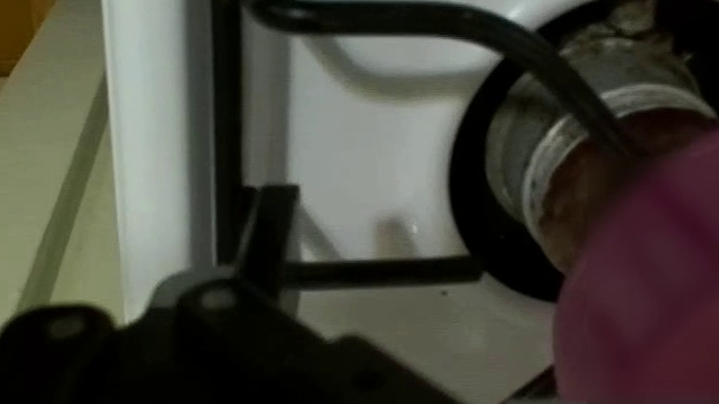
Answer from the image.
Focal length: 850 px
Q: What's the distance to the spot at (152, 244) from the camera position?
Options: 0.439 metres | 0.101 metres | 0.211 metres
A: 0.211 metres
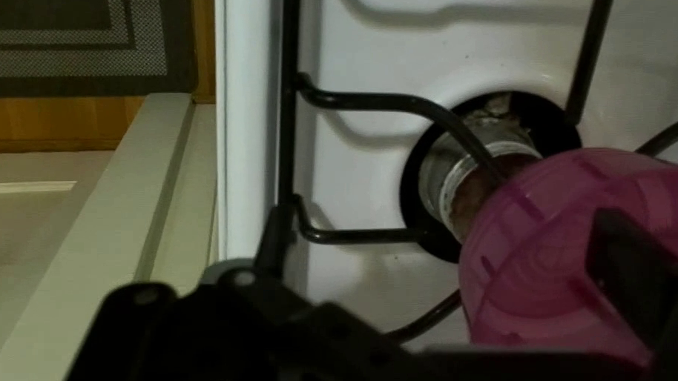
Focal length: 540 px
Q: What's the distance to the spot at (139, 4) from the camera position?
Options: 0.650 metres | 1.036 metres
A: 1.036 metres
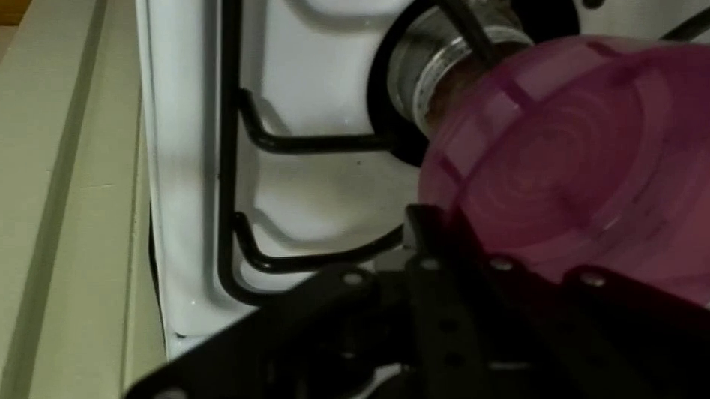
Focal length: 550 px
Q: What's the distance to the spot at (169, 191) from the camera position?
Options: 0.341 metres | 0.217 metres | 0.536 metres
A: 0.217 metres
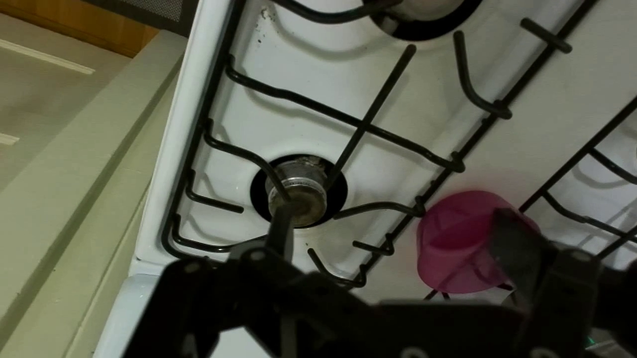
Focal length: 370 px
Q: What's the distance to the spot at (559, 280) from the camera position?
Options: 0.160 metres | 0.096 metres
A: 0.096 metres
